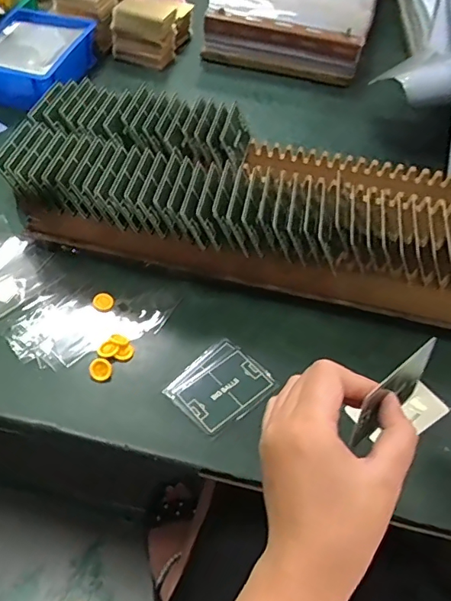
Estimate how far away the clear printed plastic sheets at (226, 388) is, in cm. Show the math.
Edge pixels: (189, 419), (253, 358)
Physical size ≈ 8.3 cm
Size in pixels = sqrt((253 - 189)^2 + (419 - 358)^2) = 88 px
Focal length ≈ 500 px
Depth = focal length * physical size / size in pixels = 500 * 8.3 / 88 = 47.2 cm
